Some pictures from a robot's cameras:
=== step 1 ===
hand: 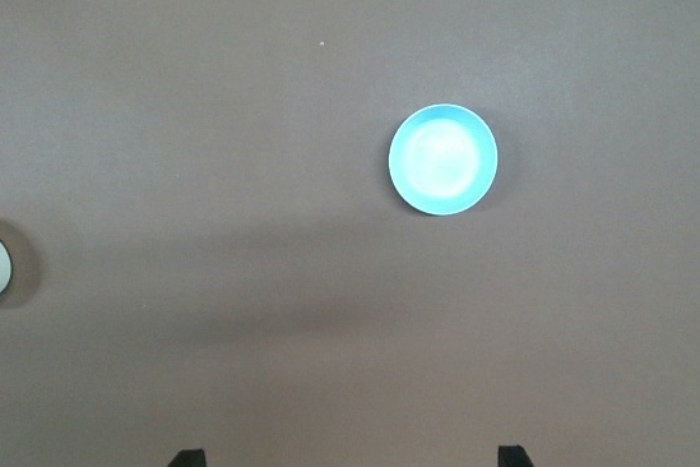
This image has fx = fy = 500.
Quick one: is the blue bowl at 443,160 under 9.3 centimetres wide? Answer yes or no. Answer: No
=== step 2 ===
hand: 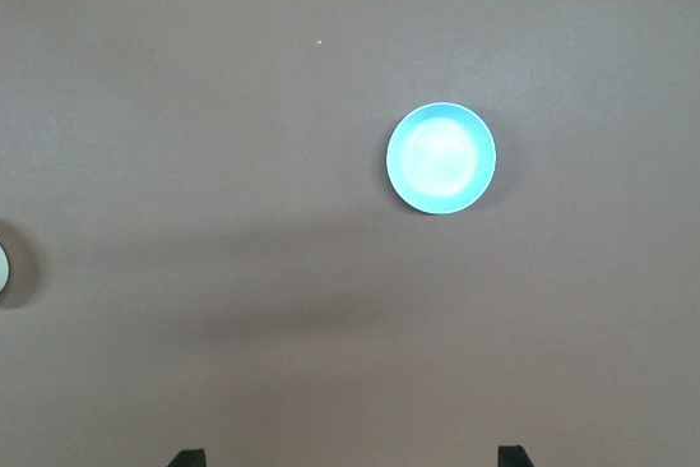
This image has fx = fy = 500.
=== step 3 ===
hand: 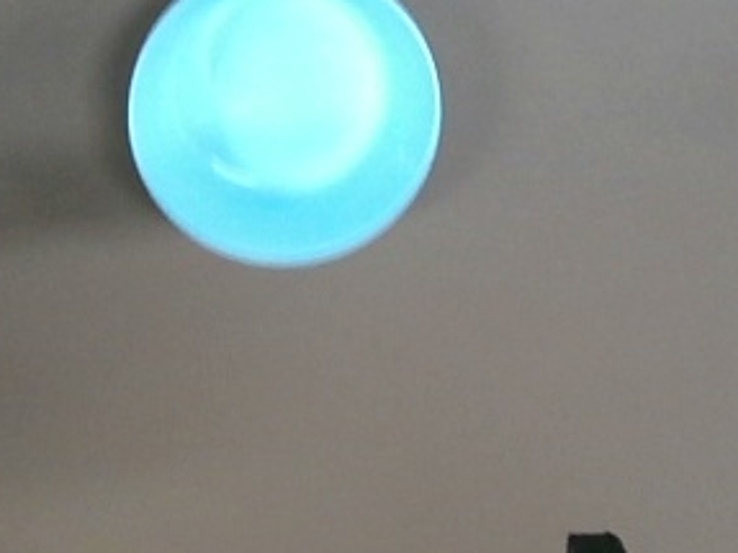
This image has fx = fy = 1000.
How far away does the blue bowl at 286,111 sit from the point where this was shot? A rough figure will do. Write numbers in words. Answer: Forty-one centimetres
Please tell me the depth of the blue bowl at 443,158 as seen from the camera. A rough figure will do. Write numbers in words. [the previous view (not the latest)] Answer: Fifty-eight centimetres
